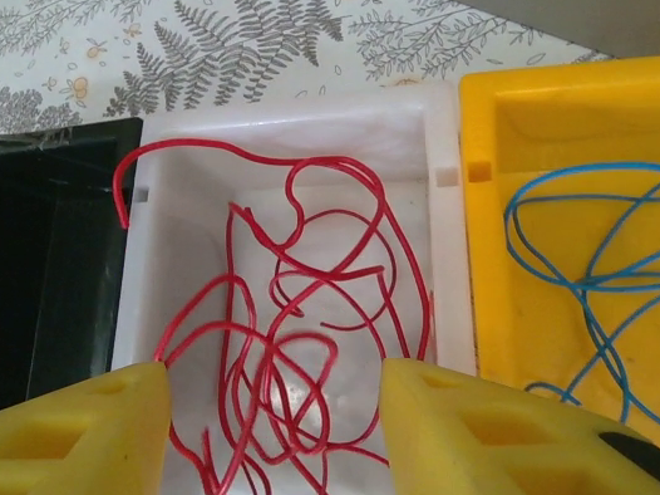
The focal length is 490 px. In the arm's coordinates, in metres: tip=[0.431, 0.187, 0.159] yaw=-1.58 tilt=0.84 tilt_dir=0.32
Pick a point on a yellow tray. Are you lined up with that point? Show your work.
Yellow tray: pixel (533, 122)
Spot straight below the gripper: (378, 374)
Offset right in the picture ≈ 0.069 m
Offset up in the picture ≈ 0.080 m
Picture right, in the arm's axes = (cos(yaw), sin(yaw)) = (cos(-1.58), sin(-1.58)) = (-0.009, -1.000)
Picture up, in the arm's axes = (-sin(yaw), cos(yaw)) = (1.000, -0.009)
Move = offset right × picture right + offset up × picture up = 0.069 × (-0.009, -1.000) + 0.080 × (1.000, -0.009) = (0.079, -0.070) m
Target = tip + move = (0.431, 0.187) + (0.079, -0.070) = (0.510, 0.117) m
Length of the move = √(0.079² + (-0.070)²) = 0.106 m
Lined up (within 0.02 m)? 0.106 ≥ 0.02, so no
